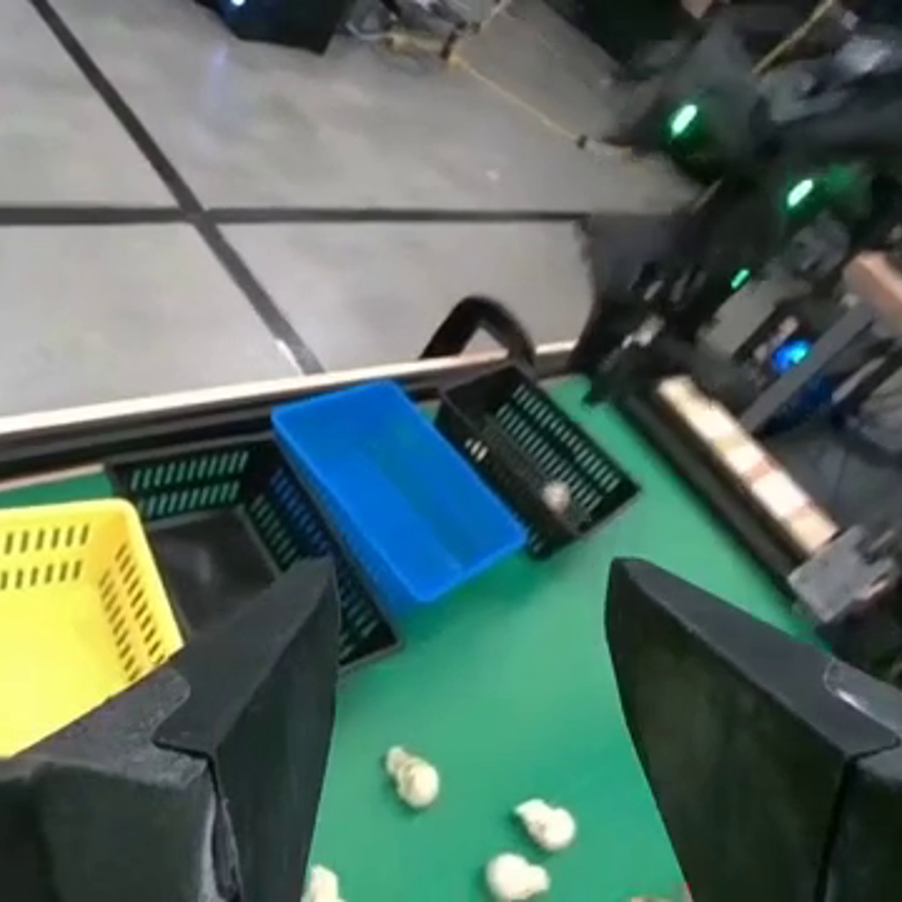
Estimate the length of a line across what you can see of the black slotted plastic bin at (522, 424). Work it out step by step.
True size: about 15.6 cm
Edge pixels: (479, 378), (589, 527)
Size in pixels = sqrt((589 - 479)^2 + (527 - 378)^2) = 185 px
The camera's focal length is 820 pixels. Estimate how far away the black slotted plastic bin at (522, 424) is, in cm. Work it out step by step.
Depth = focal length * true size / size in pixels = 820 * 15.6 / 185 = 69.1 cm
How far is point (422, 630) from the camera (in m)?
0.52
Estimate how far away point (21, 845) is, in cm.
3.6
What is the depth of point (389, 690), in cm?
47.8
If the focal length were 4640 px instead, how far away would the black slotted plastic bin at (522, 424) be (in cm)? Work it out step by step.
Depth = focal length * true size / size in pixels = 4640 * 15.6 / 185 = 391.3 cm
